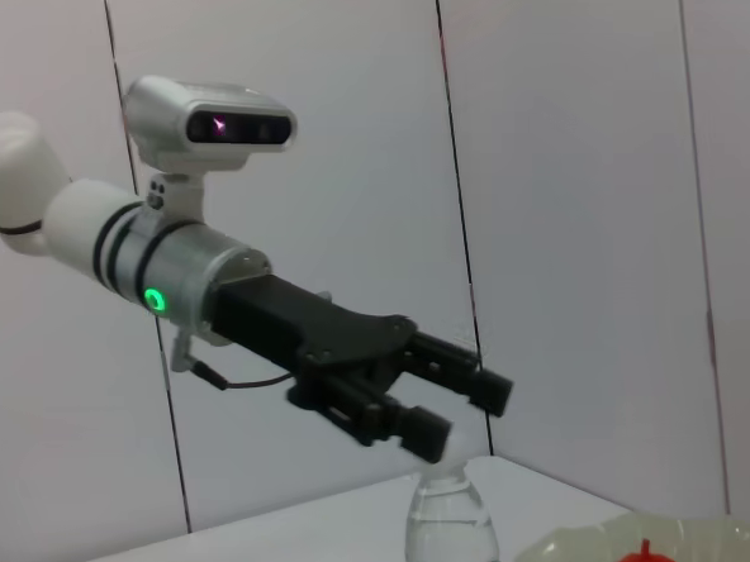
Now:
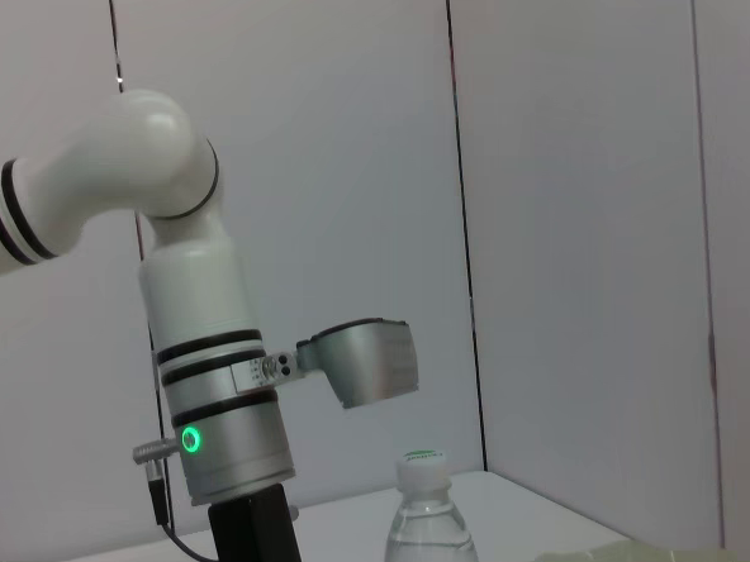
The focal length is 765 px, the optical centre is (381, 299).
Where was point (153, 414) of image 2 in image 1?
[166, 414]
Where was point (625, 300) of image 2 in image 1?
[623, 281]
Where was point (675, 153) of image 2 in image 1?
[667, 136]
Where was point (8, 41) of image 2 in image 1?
[7, 53]
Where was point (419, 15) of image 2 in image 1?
[409, 12]
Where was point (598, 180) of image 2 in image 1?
[592, 165]
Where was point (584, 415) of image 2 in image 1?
[588, 396]
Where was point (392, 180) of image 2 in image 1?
[389, 175]
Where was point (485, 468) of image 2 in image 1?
[492, 453]
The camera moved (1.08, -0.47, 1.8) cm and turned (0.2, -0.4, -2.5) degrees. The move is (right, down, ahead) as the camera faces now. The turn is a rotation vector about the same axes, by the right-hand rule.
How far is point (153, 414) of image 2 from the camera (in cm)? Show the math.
Same point in image 1: (166, 414)
Lens distortion: small
With the camera's turn undone = (166, 414) rotated by (-0.2, 0.4, 2.5) degrees = (167, 407)
Shift in x = 167 - 153 = 14 px
Pixels from centre = 167 - 381 = -214 px
Depth = (focal length * move right - pixels from centre * move ahead) / shift = (765 * 1.08 - (-214) * 1.8) / 14 = (826.2 - (-385.2)) / 14 = 1211.4 / 14 = 86.5 cm
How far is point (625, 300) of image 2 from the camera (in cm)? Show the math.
Same point in image 1: (623, 281)
Lens distortion: small
With the camera's turn undone = (623, 281) rotated by (-0.2, 0.4, 2.5) degrees = (629, 294)
Shift in y = 294 - 300 = -6 px, too small to triangulate
Depth by eye ≈ 72.5 cm
